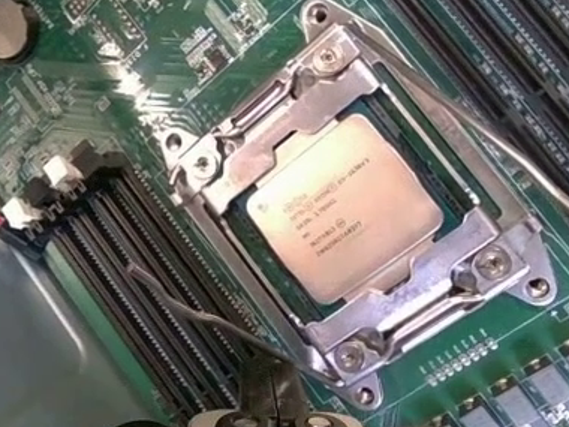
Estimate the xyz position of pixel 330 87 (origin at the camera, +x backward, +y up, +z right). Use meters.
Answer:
(-0.161, 0.034, 0.012)

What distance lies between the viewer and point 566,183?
0.507 ft

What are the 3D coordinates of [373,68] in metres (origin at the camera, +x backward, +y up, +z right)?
(-0.160, 0.038, 0.023)

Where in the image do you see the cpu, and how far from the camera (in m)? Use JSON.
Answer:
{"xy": [343, 207], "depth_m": 0.163}

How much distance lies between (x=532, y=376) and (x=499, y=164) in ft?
0.183

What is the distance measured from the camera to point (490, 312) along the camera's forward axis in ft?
0.542

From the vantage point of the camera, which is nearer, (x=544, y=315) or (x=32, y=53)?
(x=544, y=315)

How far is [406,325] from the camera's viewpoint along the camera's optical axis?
0.539 feet

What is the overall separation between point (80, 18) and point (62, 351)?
106 mm

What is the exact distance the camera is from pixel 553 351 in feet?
0.533

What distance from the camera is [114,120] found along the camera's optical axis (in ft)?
0.603

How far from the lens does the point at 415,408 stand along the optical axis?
17.2cm

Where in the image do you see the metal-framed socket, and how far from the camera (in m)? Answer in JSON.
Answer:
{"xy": [499, 264], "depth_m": 0.158}

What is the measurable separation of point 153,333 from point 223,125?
0.070 metres

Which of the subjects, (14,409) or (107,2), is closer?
(14,409)

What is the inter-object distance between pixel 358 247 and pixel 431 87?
0.150ft

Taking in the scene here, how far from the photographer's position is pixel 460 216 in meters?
0.160

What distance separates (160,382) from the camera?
18.6 centimetres
